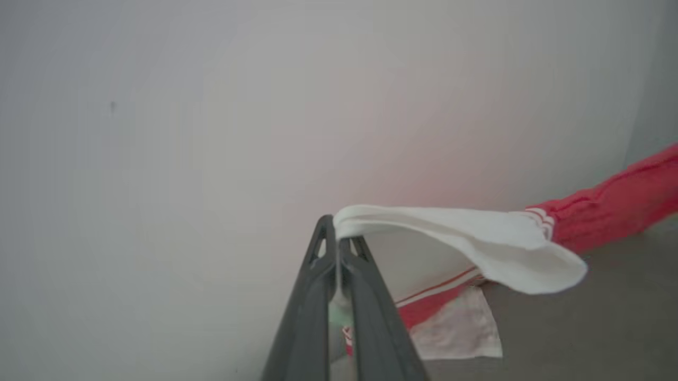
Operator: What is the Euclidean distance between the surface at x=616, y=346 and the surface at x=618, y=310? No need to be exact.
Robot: 4 cm
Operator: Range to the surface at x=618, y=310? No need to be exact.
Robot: 26 cm
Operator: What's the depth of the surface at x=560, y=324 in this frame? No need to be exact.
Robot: 27 cm
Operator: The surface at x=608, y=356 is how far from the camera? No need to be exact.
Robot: 23 cm
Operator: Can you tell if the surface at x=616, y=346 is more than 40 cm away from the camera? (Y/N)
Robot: N
